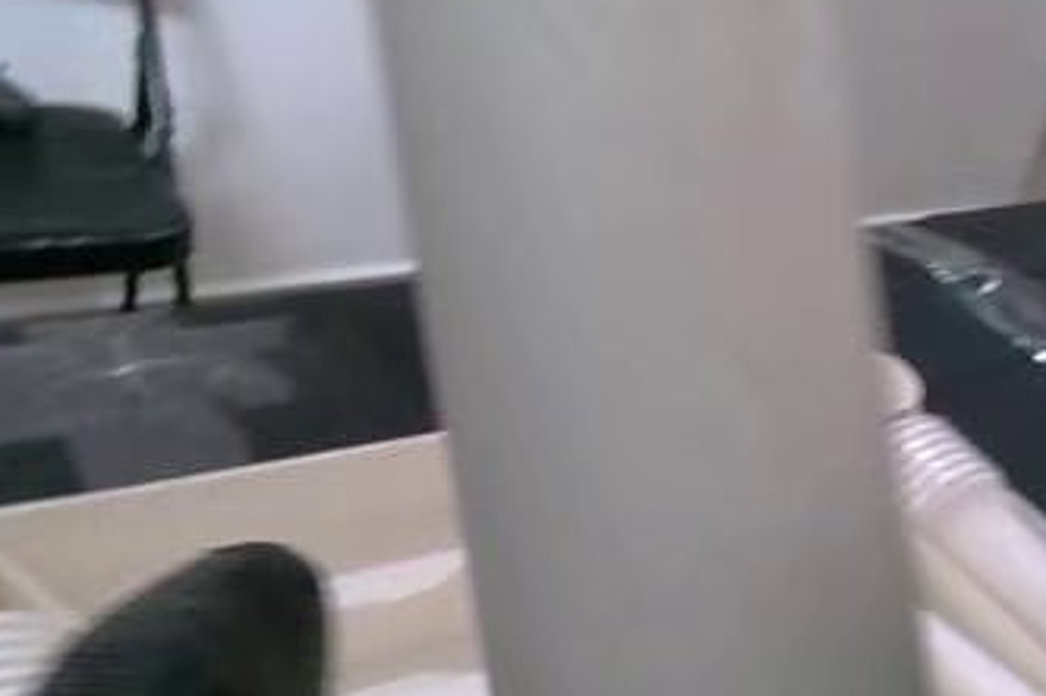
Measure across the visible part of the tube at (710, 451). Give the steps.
True size ≈ 3.3 cm
Edges: (457, 493), (880, 424)
Size in the image = √((880 − 457)² + (493 − 424)²) = 429 px
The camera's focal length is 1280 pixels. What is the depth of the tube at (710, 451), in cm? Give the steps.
Depth = focal length × true size / size in the image = 1280 × 3.3 / 429 = 9.8 cm
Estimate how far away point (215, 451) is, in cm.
41.9
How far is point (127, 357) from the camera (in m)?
0.451
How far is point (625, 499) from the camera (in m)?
0.090
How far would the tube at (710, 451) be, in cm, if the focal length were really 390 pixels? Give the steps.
Depth = focal length × true size / size in the image = 390 × 3.3 / 429 = 3.0 cm
